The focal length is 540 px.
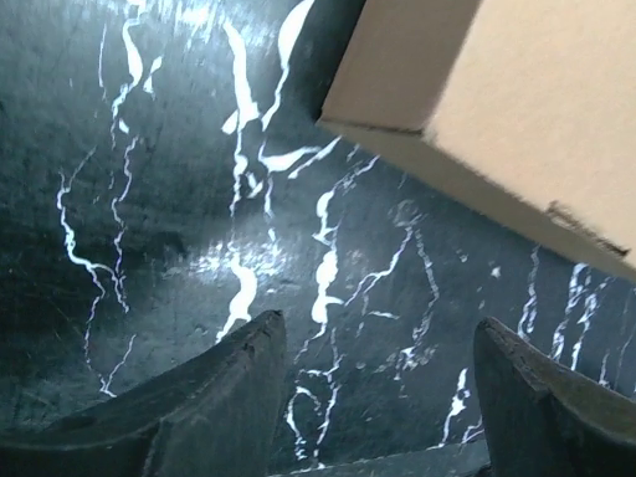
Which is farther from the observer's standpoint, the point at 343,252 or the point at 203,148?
the point at 343,252

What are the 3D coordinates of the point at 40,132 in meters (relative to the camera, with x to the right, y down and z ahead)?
(-0.073, -0.028, 0.154)

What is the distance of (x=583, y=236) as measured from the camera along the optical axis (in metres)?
0.188

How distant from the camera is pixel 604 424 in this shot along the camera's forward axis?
0.226 feet

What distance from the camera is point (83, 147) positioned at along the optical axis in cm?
16.0

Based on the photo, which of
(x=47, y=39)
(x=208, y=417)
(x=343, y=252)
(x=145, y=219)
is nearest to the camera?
(x=208, y=417)

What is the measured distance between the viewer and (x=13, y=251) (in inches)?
6.22

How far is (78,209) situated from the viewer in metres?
0.163

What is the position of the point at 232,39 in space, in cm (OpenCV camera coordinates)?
(-2.5, -6.1, 17.2)

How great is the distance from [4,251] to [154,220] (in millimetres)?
40

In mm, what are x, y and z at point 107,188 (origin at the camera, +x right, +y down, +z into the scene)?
(-60, -14, 165)

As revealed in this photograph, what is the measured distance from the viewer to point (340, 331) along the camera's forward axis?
0.221m

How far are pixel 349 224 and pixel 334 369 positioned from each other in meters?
0.062

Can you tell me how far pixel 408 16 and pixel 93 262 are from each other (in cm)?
12.0

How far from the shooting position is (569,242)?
0.214 metres

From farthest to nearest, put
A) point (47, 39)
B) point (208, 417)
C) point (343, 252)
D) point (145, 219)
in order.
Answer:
point (343, 252), point (145, 219), point (47, 39), point (208, 417)

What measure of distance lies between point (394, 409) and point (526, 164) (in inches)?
5.45

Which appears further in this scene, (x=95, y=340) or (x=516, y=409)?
(x=95, y=340)

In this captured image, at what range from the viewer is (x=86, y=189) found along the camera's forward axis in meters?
0.163

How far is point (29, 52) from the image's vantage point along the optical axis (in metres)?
0.149

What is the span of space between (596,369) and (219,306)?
269 mm

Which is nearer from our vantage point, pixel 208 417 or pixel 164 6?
pixel 208 417

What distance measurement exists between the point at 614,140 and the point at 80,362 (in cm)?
19.1
